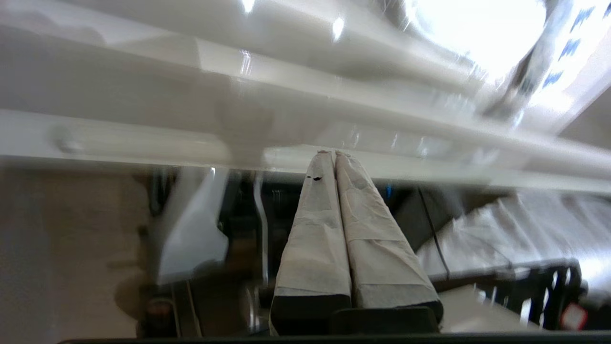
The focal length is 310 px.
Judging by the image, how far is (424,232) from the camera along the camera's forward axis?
3.403 ft

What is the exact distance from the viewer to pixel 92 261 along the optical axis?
1000 mm

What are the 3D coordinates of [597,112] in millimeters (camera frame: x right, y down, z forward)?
(602, -135, 637)

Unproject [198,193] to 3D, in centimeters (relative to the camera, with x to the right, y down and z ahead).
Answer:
(-21.3, 3.1, 61.2)

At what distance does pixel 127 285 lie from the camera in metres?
1.081

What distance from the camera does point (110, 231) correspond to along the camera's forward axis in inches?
37.26

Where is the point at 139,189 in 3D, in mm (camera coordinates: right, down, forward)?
(-476, 34, 879)

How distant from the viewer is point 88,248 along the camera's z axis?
96.3cm

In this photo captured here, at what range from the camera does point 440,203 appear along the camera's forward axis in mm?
1089

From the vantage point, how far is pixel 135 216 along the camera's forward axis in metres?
0.943

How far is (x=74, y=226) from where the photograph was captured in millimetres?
888

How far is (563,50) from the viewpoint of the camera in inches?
17.37

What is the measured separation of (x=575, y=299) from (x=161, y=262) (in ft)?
2.610

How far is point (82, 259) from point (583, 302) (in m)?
1.256
